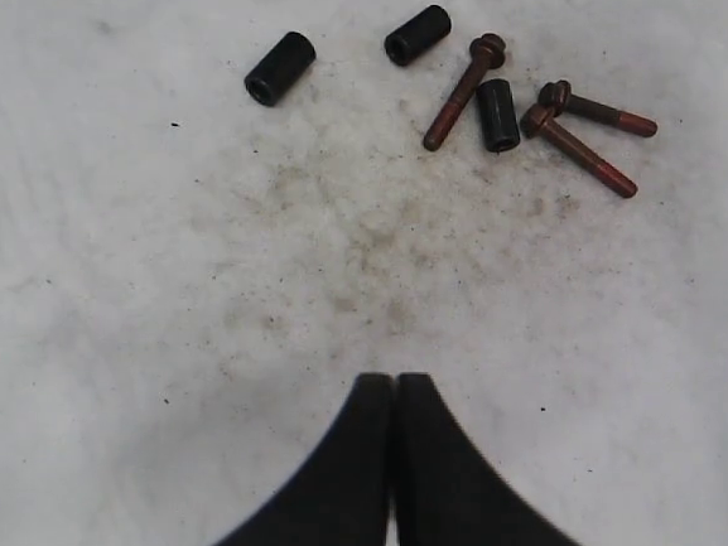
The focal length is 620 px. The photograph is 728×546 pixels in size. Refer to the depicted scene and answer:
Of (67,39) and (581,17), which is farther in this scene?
(581,17)

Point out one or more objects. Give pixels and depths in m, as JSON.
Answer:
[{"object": "end sleeve", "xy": [281, 67], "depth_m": 0.283}, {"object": "lone bolt", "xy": [467, 87], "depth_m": 0.316}]

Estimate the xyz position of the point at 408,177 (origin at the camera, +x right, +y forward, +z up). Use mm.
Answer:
(22, 303, 47)

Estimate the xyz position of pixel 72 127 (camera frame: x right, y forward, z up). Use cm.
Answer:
(-12.1, 26.3, 6.1)

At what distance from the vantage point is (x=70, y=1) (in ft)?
0.906

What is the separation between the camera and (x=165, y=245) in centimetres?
26.2

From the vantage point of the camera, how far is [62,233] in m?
0.251

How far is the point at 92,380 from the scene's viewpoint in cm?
24.2

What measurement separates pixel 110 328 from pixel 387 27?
201 millimetres

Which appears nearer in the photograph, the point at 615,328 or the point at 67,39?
the point at 67,39

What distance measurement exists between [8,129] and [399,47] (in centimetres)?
18.2

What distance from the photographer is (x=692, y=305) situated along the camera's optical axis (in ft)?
1.095

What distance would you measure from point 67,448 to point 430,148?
20.2 centimetres

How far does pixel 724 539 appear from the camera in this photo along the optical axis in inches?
11.95

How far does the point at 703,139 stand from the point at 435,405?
1.121 feet

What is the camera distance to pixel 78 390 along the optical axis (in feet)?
0.786

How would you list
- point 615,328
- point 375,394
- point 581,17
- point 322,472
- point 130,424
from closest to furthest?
point 322,472 < point 375,394 < point 130,424 < point 615,328 < point 581,17

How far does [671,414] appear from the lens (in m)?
0.313
